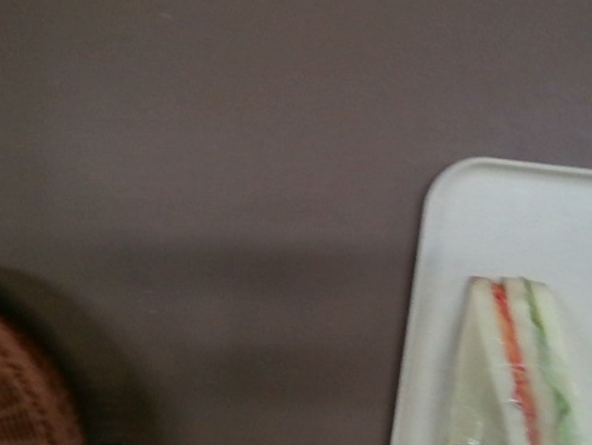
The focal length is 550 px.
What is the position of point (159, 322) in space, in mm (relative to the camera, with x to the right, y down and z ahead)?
(-95, 70, 388)

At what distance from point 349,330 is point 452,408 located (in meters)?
0.08

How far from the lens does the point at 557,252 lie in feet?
1.08

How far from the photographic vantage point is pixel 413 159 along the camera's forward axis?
13.64 inches

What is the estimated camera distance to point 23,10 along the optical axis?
39.9 centimetres

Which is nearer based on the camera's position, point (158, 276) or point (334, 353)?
point (334, 353)

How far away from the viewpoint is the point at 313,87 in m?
0.36

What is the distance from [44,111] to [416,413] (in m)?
0.33

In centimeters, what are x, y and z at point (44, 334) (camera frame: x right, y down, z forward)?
(-18.2, 8.2, 40.7)

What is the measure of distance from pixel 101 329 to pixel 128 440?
84mm

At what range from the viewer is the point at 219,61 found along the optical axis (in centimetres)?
37.1

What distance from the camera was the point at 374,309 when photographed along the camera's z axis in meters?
0.36

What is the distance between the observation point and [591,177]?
0.32 m

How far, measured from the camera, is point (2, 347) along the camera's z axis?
347mm

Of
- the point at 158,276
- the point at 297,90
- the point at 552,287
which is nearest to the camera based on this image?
the point at 552,287

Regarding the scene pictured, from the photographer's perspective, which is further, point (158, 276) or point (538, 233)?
point (158, 276)

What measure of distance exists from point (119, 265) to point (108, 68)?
0.432ft

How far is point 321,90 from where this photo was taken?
357 millimetres

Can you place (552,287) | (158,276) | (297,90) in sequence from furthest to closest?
(158,276) > (297,90) > (552,287)

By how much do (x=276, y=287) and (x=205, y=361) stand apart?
0.07 meters

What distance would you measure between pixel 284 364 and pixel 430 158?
167 mm

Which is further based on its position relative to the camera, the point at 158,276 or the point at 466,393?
the point at 158,276

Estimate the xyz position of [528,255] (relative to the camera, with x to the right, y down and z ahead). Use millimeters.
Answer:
(145, 20, 332)
